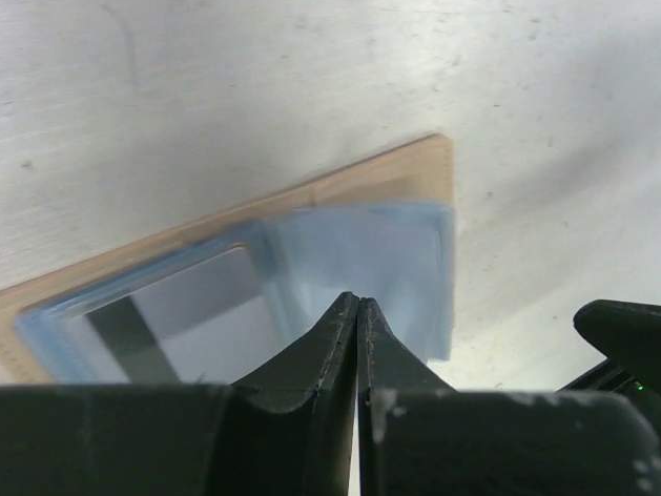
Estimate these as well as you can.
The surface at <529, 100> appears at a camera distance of 181 millimetres.
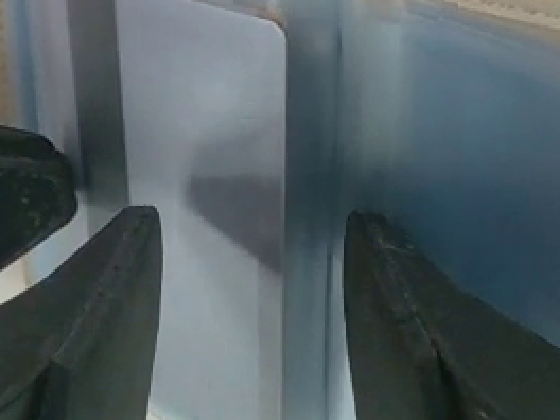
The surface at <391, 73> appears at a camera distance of 135 millimetres.
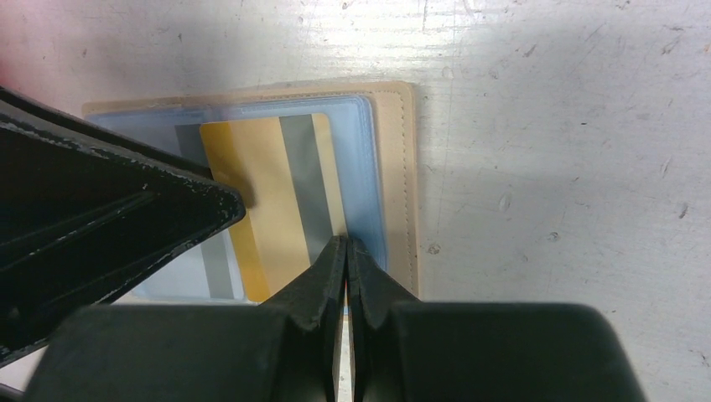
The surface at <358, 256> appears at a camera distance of 116 millimetres.
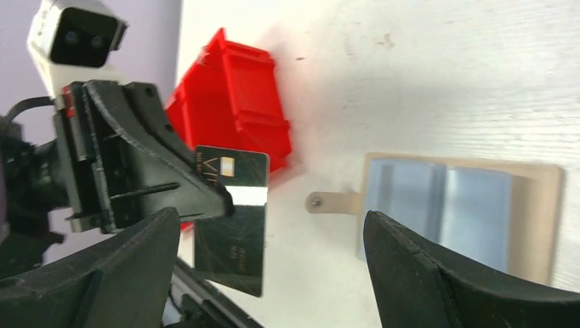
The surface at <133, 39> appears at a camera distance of 738 millimetres.
